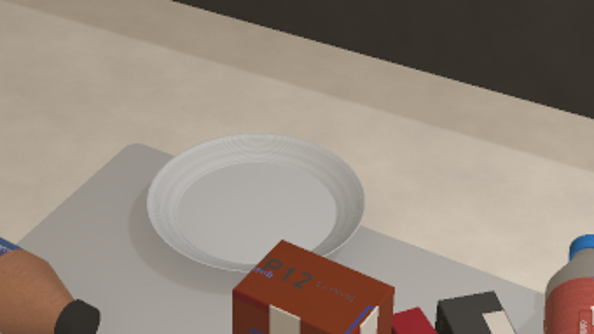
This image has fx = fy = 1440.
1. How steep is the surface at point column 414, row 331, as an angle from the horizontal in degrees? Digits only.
0
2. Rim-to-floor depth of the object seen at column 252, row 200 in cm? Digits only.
1.2
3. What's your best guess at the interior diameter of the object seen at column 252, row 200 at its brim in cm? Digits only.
16.0
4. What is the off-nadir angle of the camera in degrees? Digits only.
52
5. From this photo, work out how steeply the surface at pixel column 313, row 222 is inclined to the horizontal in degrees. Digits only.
0
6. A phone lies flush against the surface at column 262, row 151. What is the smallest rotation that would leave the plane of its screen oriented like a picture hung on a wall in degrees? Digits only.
61
